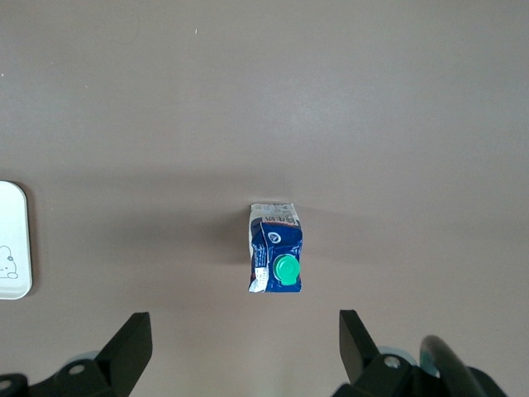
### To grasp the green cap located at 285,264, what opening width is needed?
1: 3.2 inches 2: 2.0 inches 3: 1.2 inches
3

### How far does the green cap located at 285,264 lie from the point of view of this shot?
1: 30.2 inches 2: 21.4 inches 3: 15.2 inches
3

